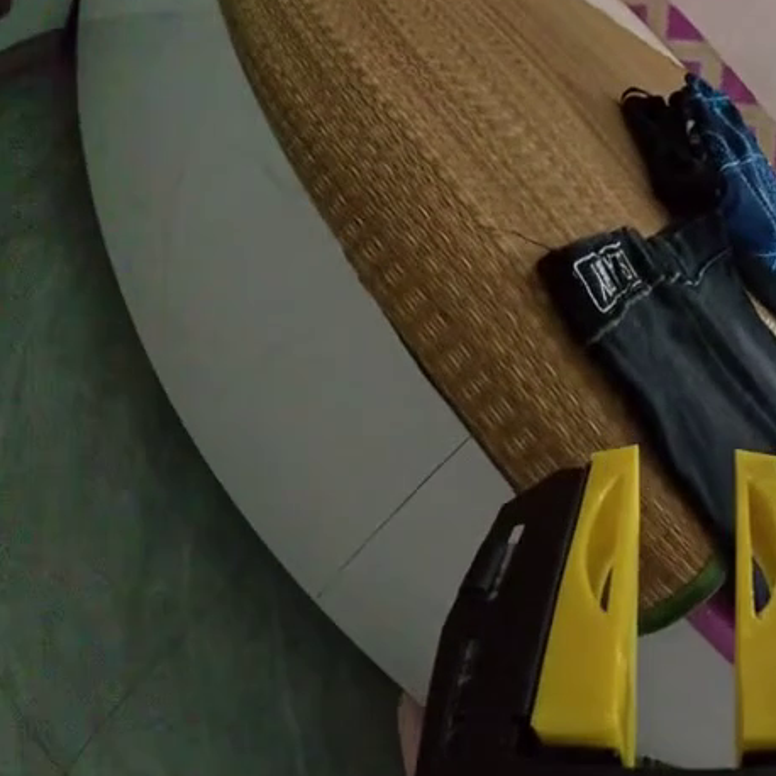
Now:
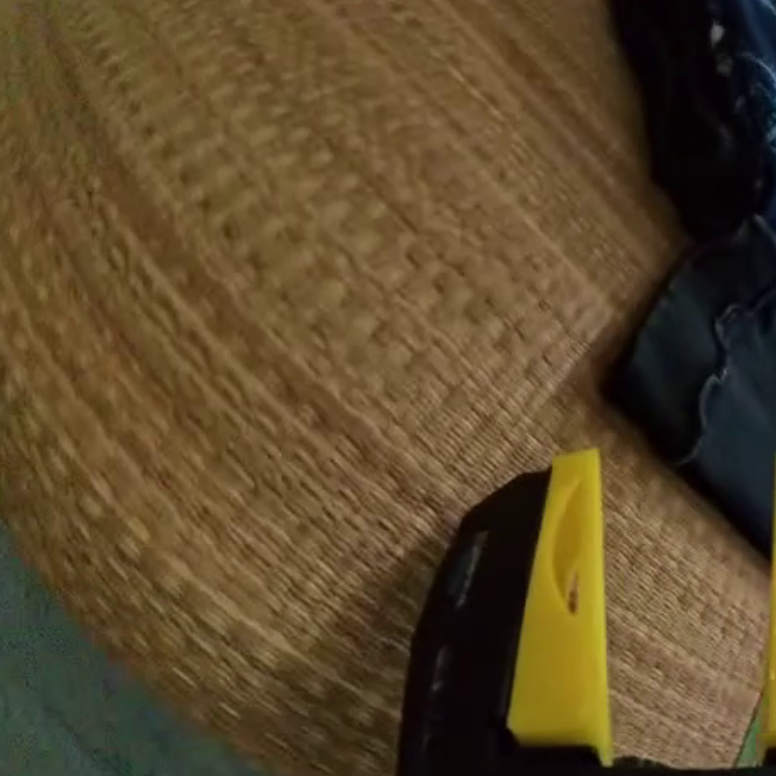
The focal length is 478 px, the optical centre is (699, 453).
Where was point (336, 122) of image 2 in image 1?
[515, 105]
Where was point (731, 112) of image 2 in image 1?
[699, 157]
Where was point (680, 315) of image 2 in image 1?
[676, 241]
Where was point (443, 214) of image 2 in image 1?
[564, 158]
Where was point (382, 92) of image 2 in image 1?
[531, 105]
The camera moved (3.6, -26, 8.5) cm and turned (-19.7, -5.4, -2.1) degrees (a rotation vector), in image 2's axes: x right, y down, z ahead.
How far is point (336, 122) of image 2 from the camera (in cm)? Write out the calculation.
Same point in image 1: (515, 105)
Lens distortion: too large to triangulate
Depth ≈ 13.8 cm
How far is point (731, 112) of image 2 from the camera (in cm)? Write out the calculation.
Same point in image 1: (699, 157)
Lens distortion: too large to triangulate
Depth ≈ 25.9 cm
